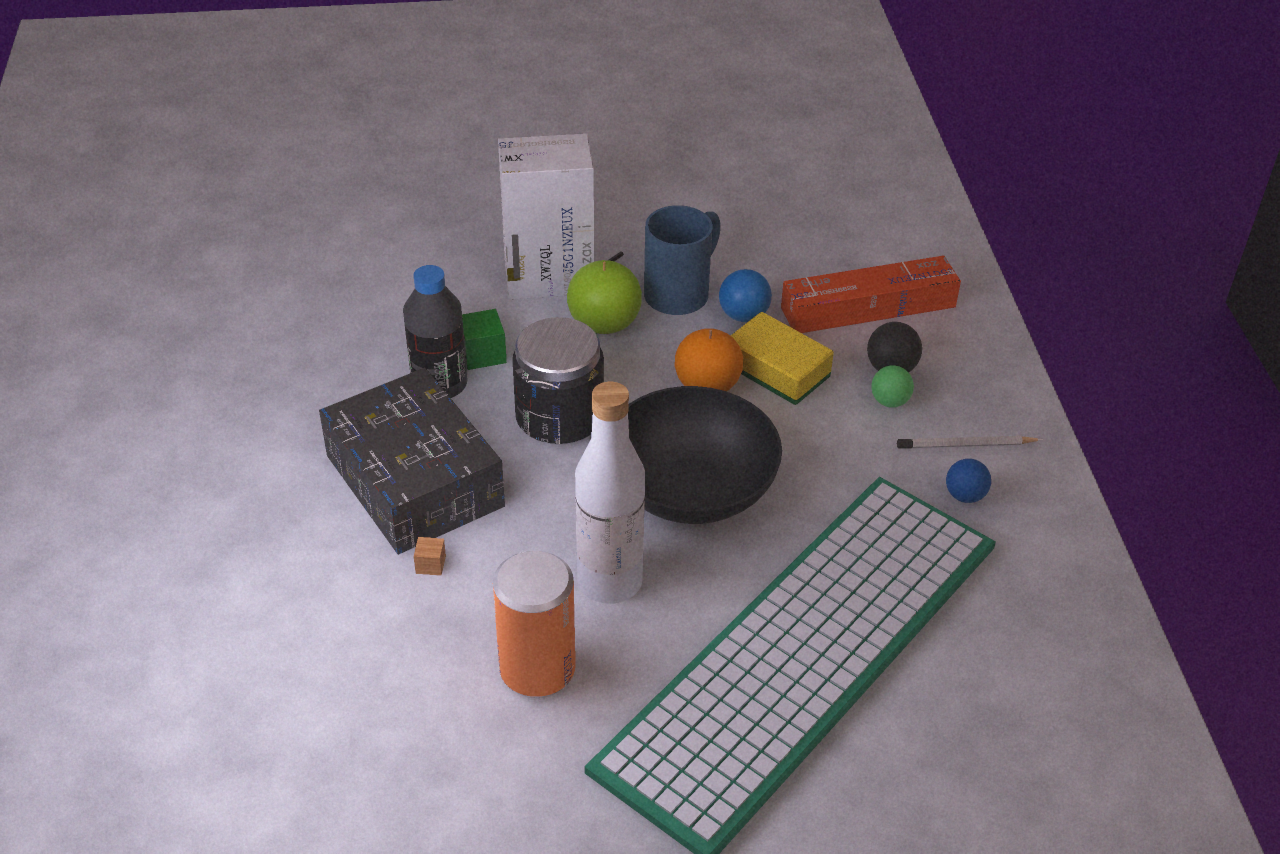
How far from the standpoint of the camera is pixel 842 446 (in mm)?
1577

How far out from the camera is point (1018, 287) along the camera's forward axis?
2846mm

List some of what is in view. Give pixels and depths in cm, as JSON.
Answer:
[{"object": "bottle", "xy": [435, 330], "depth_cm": 155.1}]

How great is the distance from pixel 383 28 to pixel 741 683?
1183 mm

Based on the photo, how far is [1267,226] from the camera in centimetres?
265.0

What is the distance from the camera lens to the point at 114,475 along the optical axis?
5.029 ft

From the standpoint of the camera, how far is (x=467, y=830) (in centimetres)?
125.8

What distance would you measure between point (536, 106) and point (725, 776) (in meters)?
1.02

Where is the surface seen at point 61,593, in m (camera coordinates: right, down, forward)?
(-0.522, 0.150, 1.426)

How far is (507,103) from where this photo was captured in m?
2.01

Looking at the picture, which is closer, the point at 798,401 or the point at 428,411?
the point at 428,411

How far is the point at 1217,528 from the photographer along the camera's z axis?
2430 millimetres

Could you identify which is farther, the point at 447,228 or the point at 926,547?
the point at 447,228

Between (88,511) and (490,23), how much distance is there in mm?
966

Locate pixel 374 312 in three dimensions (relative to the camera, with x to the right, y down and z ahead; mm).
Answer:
(-288, -124, 1714)

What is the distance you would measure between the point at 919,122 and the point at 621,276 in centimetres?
55.6

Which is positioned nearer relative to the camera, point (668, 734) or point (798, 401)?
point (668, 734)

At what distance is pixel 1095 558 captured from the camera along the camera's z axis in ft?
4.84
